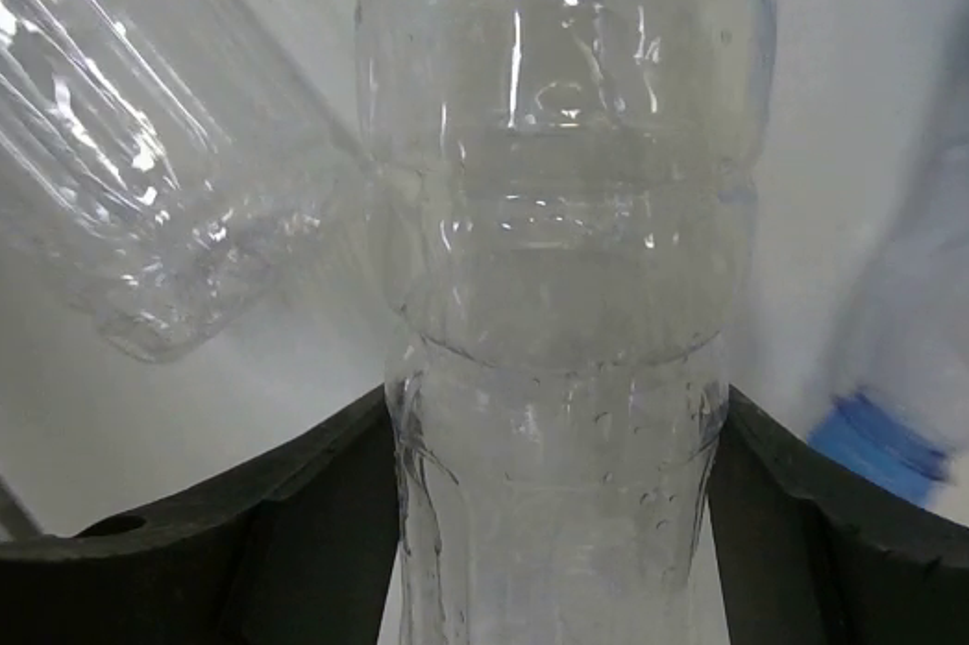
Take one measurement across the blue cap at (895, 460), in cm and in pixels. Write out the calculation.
Actual span ~ 3.1 cm
Endpoints: (829, 414), (934, 487)
Span in the image = sqrt((934 - 829)**2 + (487 - 414)**2) = 128 px
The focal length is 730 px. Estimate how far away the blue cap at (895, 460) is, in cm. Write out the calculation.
Depth = focal length * actual span / span in the image = 730 * 3.1 / 128 = 17.7 cm
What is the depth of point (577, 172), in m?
0.185
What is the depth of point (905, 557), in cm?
6.0
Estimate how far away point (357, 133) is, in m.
0.182
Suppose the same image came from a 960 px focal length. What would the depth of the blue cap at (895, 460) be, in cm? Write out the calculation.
Depth = focal length * actual span / span in the image = 960 * 3.1 / 128 = 23.2 cm
